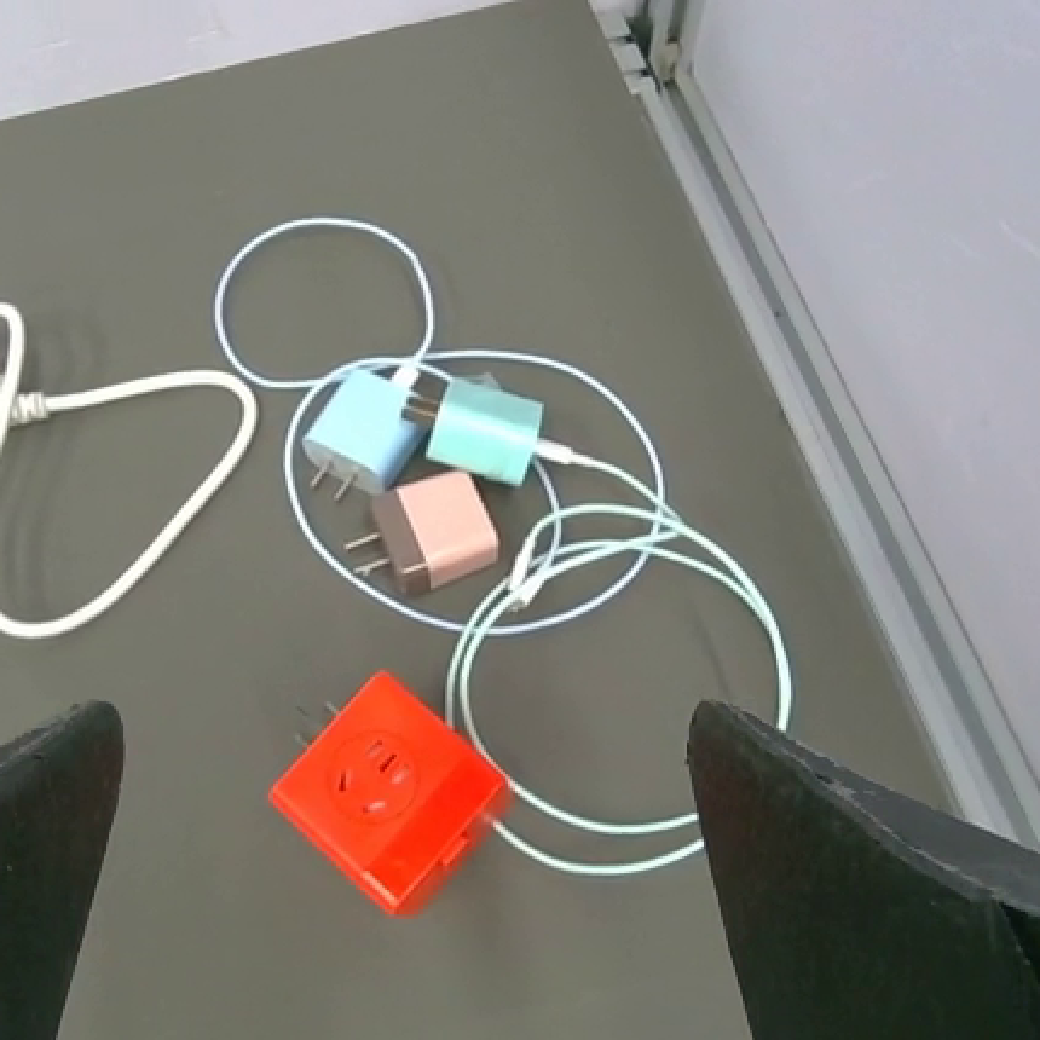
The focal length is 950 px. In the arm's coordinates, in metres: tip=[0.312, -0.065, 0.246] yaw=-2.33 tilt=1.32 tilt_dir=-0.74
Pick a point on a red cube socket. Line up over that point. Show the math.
Red cube socket: pixel (388, 792)
Where the gripper would land: (465, 904)
Error right in the image: about -0.022 m
Error up in the image: about 0.029 m
Image right, in the arm's axes = (cos(yaw), sin(yaw)) = (cos(-2.33), sin(-2.33)) = (-0.688, -0.725)
Image up, in the arm's axes = (-sin(yaw), cos(yaw)) = (0.725, -0.688)
Move = error right * image right + error up * image up = -0.022 * (-0.688, -0.725) + 0.029 * (0.725, -0.688) = (0.036, -0.004) m
New position = tip + move = (0.312, -0.065) + (0.036, -0.004) = (0.348, -0.069) m
Distance to move = sqrt(0.036^2 + (-0.004)^2) = 0.036 m
Lined up before the move (within 0.02 m)? 0.036 >= 0.02, so no
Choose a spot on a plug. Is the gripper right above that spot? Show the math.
Plug: pixel (436, 530)
Where the gripper would land: (465, 904)
Error right in the image: about -0.008 m
Error up in the image: about 0.143 m
Image right, in the arm's axes = (cos(yaw), sin(yaw)) = (cos(-2.33), sin(-2.33)) = (-0.688, -0.725)
Image up, in the arm's axes = (-sin(yaw), cos(yaw)) = (0.725, -0.688)
Move = error right * image right + error up * image up = -0.008 * (-0.688, -0.725) + 0.143 * (0.725, -0.688) = (0.109, -0.093) m
New position = tip + move = (0.312, -0.065) + (0.109, -0.093) = (0.421, -0.158) m
Distance to move = sqrt(0.109^2 + (-0.093)^2) = 0.143 m
Lined up (within 0.02 m)? 0.143 >= 0.02, so no
